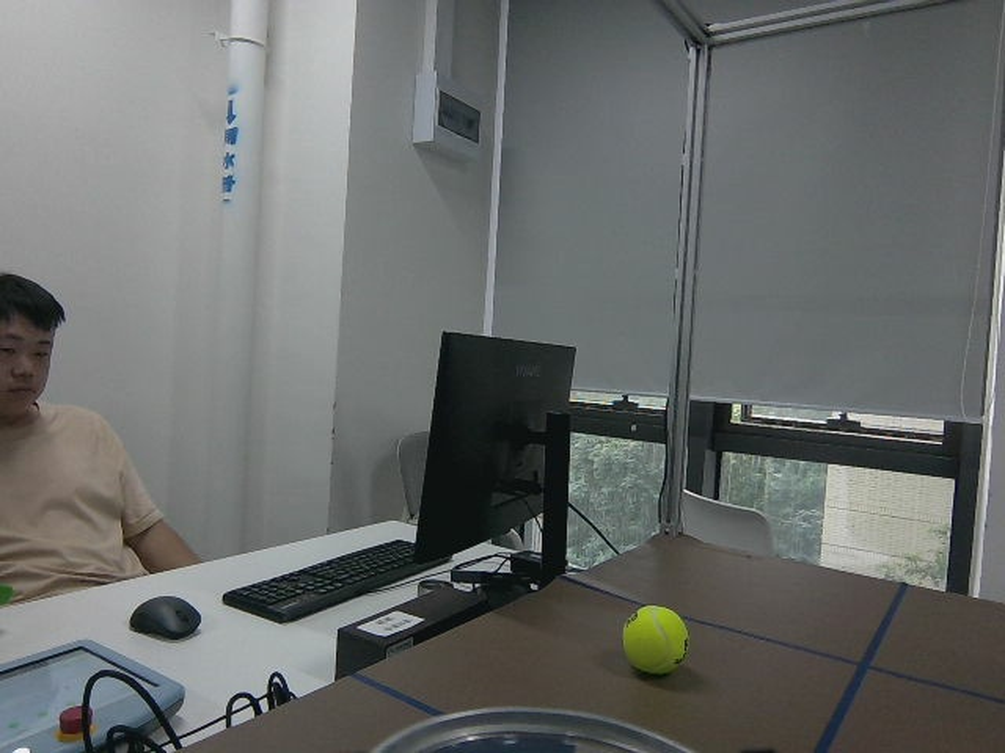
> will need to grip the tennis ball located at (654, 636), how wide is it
6.7 centimetres.
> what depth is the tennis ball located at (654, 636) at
74.9 centimetres.
